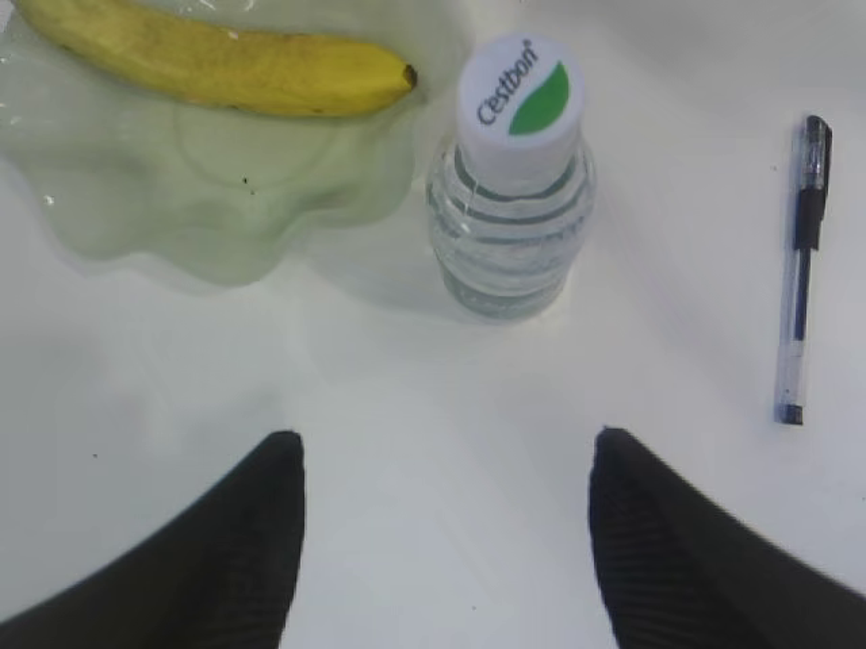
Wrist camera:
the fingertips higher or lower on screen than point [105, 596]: Higher.
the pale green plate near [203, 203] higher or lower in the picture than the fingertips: Higher.
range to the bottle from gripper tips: 9.3 cm.
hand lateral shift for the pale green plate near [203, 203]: Left 12.4 cm.
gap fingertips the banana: 28.6 cm.
